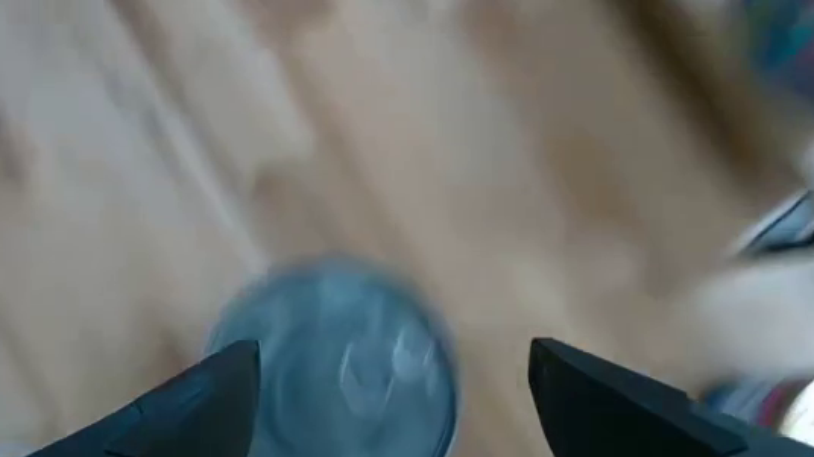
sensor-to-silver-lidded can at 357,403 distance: 187 mm.
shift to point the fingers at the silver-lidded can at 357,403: 10 mm left and 56 mm down.
